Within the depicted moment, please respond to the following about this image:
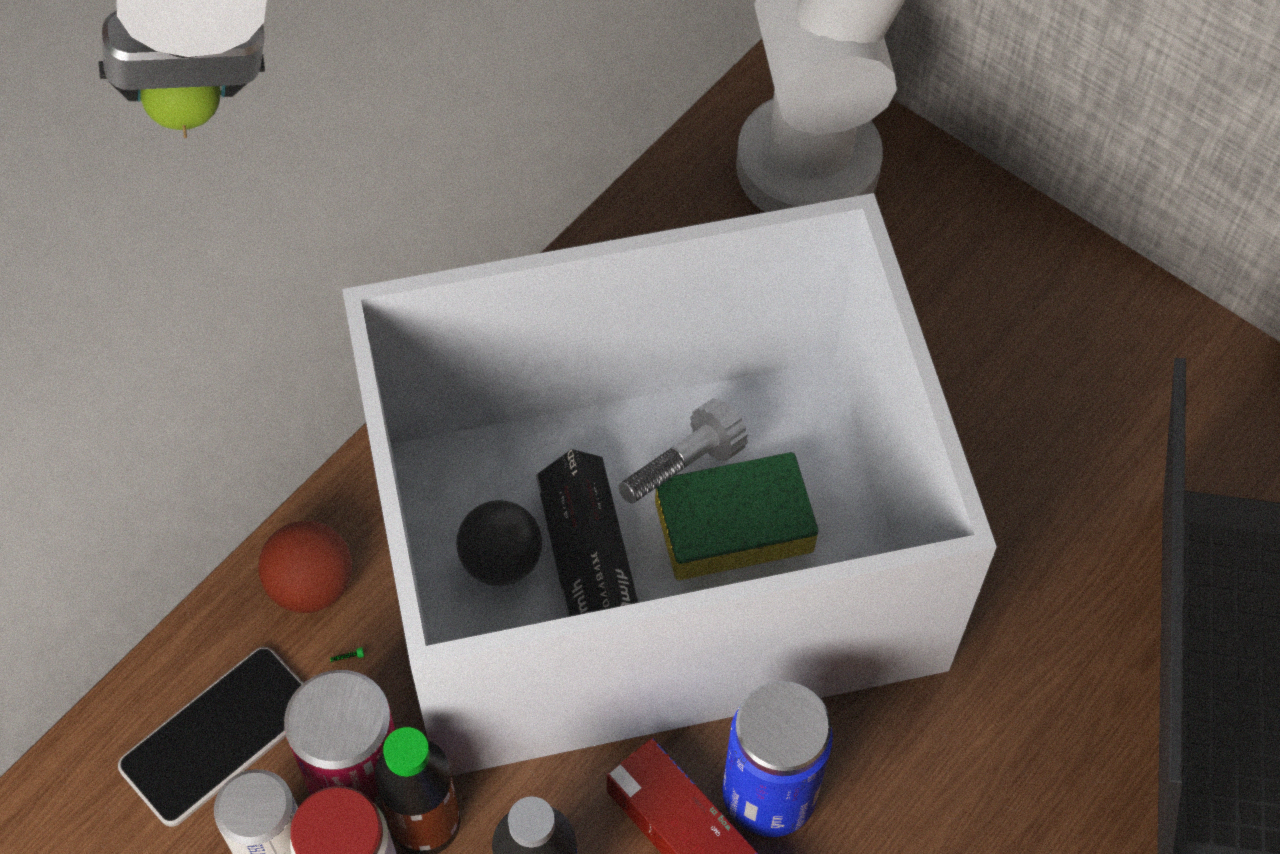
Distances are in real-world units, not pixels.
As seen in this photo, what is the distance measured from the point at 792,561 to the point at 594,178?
1.065 m

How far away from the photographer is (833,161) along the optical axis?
1698 mm

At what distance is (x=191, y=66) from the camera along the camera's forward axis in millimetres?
1449

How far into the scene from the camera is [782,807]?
140.0 cm

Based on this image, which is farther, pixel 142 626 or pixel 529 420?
pixel 142 626

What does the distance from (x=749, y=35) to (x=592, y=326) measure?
121.7cm

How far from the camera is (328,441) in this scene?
2.341 m

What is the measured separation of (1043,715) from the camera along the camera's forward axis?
1513 mm

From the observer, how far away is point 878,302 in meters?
1.481

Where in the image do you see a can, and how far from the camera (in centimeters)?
(338, 731), 138.5 centimeters

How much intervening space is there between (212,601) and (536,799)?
1.269 feet

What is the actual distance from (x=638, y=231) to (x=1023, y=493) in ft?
1.323

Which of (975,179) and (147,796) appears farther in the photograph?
(975,179)

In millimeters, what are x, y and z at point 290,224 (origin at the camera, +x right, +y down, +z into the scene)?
(-439, -255, 2492)

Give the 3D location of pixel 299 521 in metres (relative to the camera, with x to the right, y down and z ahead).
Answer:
(-0.262, 0.073, 1.525)

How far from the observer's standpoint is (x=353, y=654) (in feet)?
5.006

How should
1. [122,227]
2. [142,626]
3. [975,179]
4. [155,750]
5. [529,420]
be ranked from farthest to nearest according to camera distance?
[122,227], [142,626], [975,179], [529,420], [155,750]

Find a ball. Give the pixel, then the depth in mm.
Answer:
[499,543], 1507 mm

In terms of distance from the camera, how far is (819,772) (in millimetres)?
1369
